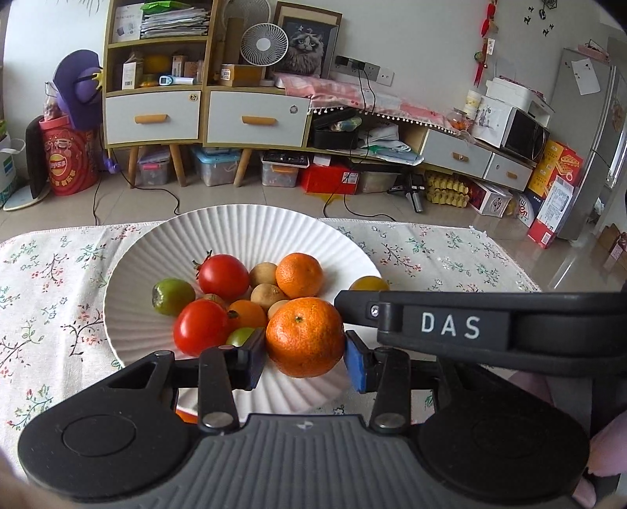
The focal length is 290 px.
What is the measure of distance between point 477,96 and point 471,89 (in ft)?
0.177

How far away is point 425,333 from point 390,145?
4.062ft

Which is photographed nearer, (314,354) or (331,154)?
(314,354)

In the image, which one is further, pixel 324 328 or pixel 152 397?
pixel 324 328

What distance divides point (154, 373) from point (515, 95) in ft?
5.821

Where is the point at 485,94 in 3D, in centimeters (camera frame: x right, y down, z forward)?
(105.8, -101.6, 123.7)

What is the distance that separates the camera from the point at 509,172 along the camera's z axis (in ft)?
4.368

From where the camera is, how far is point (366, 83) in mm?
1048

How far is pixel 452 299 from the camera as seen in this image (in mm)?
72

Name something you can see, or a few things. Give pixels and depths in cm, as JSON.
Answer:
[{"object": "white ribbed plate", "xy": [251, 223], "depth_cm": 28.0}, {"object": "green fruit", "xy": [173, 296], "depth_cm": 18.5}, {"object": "large mandarin", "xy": [305, 337], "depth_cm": 13.0}, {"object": "small orange tomato", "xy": [247, 315], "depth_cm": 19.4}]

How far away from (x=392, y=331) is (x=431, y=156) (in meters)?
1.340

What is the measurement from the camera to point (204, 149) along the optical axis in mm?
1054

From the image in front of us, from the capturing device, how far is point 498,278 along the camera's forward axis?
350 mm

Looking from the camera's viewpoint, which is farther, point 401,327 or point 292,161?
point 292,161

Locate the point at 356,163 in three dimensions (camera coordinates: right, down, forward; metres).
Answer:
(0.216, -0.434, 1.150)

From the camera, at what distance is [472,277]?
1.121ft

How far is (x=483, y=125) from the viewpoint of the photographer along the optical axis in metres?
1.256

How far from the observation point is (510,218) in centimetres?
157.7
